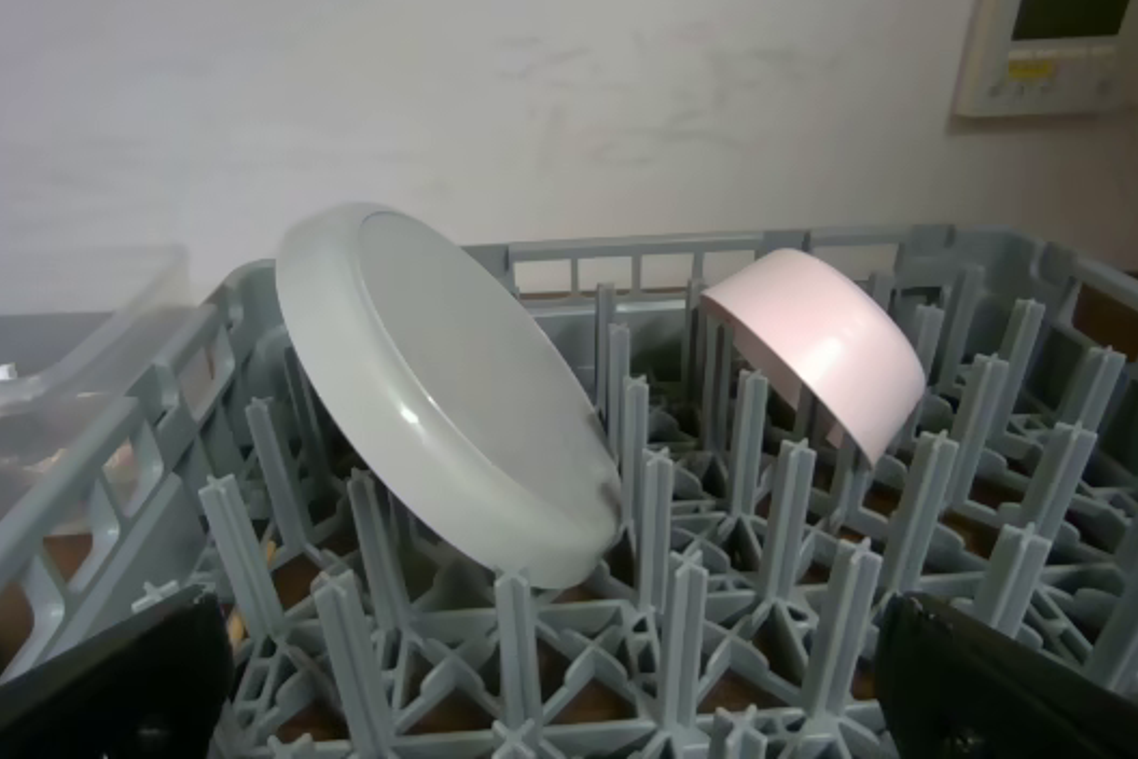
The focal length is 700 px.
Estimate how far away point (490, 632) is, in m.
0.29
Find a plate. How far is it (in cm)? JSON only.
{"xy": [453, 393], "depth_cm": 23.8}
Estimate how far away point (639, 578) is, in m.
0.29
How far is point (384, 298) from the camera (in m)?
0.24
